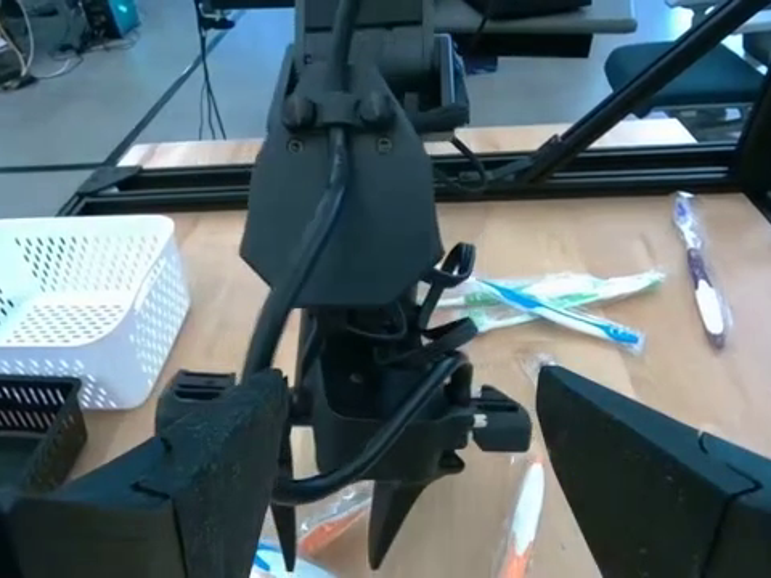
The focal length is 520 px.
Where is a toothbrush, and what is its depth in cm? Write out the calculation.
Position in the image: (587, 323)
Edges: (489, 290), (641, 343)
Size in pixels = sqrt((641 - 489)^2 + (343 - 290)^2) = 161 px
Real size: about 12.2 cm
Distance from the camera = focal length * real size / size in pixels = 520 * 12.2 / 161 = 39.4 cm
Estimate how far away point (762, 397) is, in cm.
35.5
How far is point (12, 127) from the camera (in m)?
3.097
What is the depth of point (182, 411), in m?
0.214
